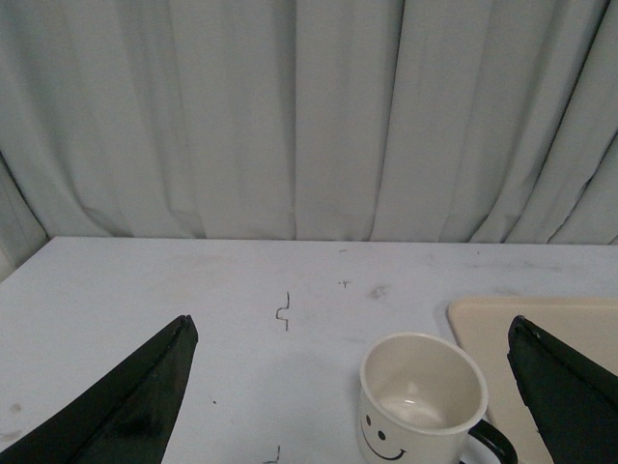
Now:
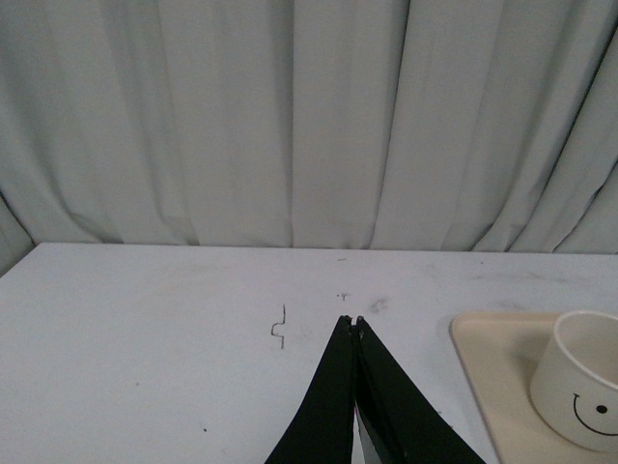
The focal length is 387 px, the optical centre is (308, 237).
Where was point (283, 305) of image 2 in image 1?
[287, 292]
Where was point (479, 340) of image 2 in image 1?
[474, 323]
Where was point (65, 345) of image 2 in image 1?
[81, 329]
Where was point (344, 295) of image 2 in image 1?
[345, 282]
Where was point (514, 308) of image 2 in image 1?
[508, 294]
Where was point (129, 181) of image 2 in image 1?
[141, 175]
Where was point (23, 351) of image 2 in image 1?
[42, 334]
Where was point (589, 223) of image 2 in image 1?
[581, 214]
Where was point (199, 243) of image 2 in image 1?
[206, 235]
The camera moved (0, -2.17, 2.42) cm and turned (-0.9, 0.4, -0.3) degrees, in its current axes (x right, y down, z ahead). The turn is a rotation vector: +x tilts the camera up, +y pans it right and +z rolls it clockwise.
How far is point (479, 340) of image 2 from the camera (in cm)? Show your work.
In image 1: (474, 323)
Lens distortion: small
Without the rotation = (474, 323) rotated by (0.9, -0.4, 0.3) degrees = (470, 317)
Parallax in y = 317 - 340 = -23 px
Pixels from centre = 317 - 237 = 80 px
Depth = (focal length * move down - pixels from centre * move ahead) / parallax = (387 * (-2.17) - 80 * 2.42) / (-23) = (-839.79 - 193.6) / (-23) = -1033.39 / (-23) = 44.9 cm
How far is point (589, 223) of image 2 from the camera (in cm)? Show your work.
In image 1: (581, 214)
Lens distortion: small
Without the rotation = (581, 214) rotated by (0.9, -0.4, 0.3) degrees = (577, 209)
Parallax in y = 209 - 223 = -14 px
Pixels from centre = 209 - 237 = -28 px
Depth = (focal length * move down - pixels from centre * move ahead) / parallax = (387 * (-2.17) - (-28) * 2.42) / (-14) = (-839.79 - (-67.76)) / (-14) = -772.03 / (-14) = 55.1 cm
